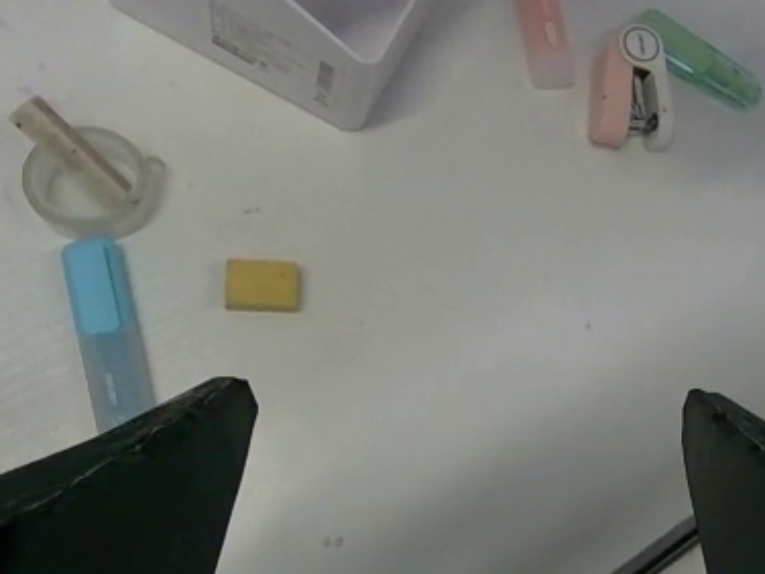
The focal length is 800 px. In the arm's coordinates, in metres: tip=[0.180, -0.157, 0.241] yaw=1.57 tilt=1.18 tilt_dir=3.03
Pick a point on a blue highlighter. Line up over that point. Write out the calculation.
Blue highlighter: at (102, 310)
Going straight down, the gripper lands at: (347, 483)
Error right in the image ≈ -0.110 m
Error up in the image ≈ 0.068 m
Image right, in the arm's axes = (cos(yaw), sin(yaw)) = (cos(1.57), sin(1.57)) = (0.001, 1.000)
Image up, in the arm's axes = (-sin(yaw), cos(yaw)) = (-1.000, 0.001)
Move = error right × image right + error up × image up = -0.110 × (0.001, 1.000) + 0.068 × (-1.000, 0.001) = (-0.068, -0.110) m
Target = tip + move = (0.180, -0.157) + (-0.068, -0.110) = (0.112, -0.267) m
Length of the move = √((-0.068)² + (-0.110)²) = 0.129 m
Lined up to begin with (within 0.02 m)? 0.129 ≥ 0.02, so no
